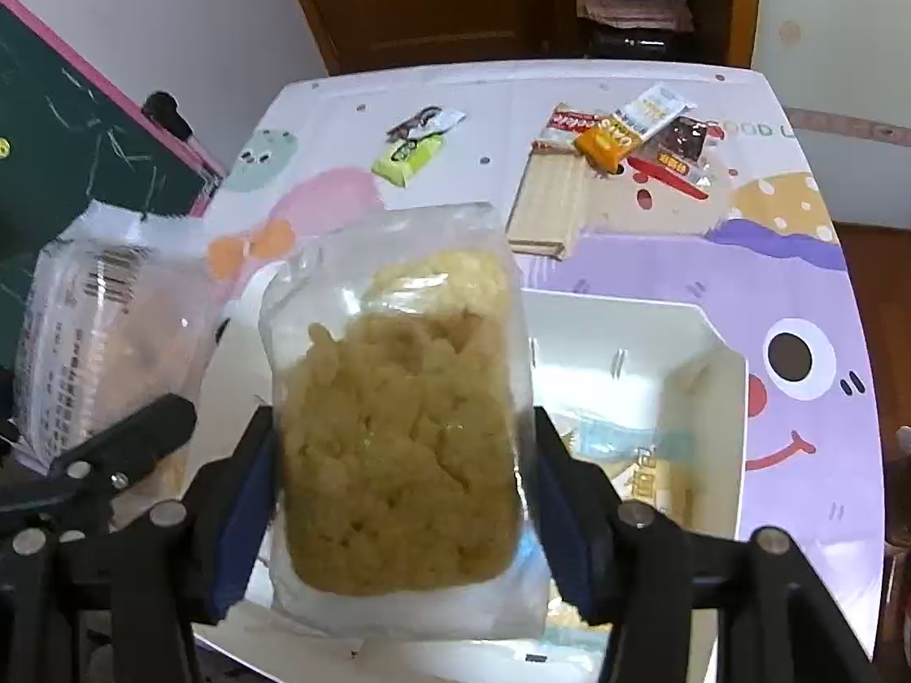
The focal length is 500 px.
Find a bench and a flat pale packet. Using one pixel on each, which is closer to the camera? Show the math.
Bench: pixel (796, 297), depth ≈ 29.5 cm
Flat pale packet: pixel (548, 199), depth ≈ 39.9 cm
Comparison: 29.5 < 39.9
Closer: bench
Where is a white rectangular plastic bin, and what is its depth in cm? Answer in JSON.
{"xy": [609, 321], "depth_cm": 26.9}
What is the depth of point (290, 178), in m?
0.534
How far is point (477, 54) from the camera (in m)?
1.585
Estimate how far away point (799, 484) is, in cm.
22.5
